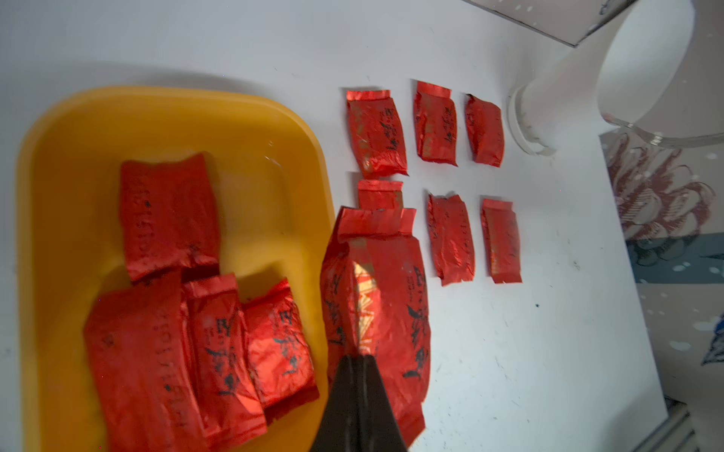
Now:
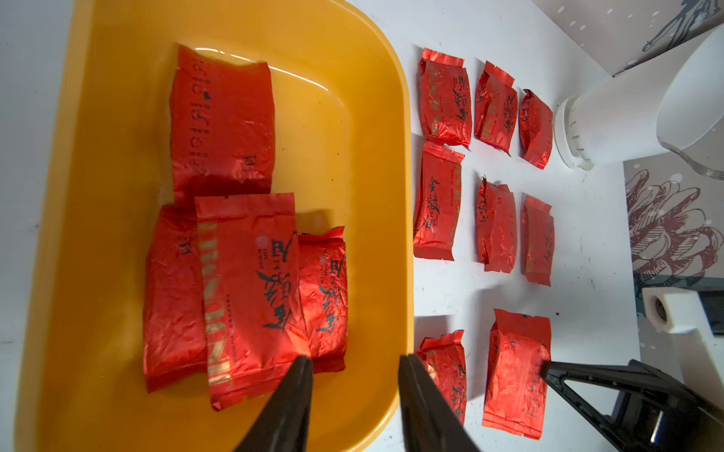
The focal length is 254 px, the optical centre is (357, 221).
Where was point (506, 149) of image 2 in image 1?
[451, 161]
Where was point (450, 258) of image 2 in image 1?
hidden
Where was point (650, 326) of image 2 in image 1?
[655, 292]
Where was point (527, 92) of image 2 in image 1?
[470, 96]
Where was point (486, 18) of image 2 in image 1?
[418, 38]
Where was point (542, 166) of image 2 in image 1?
[498, 164]
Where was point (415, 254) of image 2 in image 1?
hidden
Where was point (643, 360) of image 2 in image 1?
[650, 329]
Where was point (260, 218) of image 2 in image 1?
[203, 299]
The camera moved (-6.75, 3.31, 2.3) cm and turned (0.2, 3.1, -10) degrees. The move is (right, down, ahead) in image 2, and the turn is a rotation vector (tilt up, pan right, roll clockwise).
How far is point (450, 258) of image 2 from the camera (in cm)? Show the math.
In image 1: hidden, so can't triangulate
Depth ≈ 26.2 cm
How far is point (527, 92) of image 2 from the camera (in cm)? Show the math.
In image 1: (470, 96)
Lens distortion: small, but non-square pixels can throw off triangulation
Depth ≈ 35.9 cm
